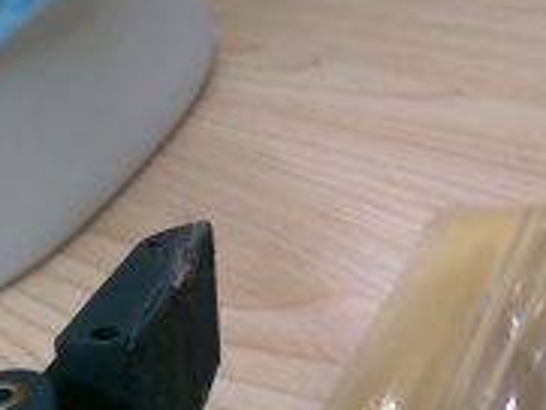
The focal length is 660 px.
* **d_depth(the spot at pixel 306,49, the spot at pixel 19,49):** 8.6 centimeters
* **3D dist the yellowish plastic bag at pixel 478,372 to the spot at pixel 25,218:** 15.7 centimeters
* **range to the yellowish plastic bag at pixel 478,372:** 17.4 centimeters
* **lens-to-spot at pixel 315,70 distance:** 27.8 centimeters
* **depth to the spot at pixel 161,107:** 26.3 centimeters
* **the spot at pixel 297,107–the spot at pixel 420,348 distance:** 12.0 centimeters
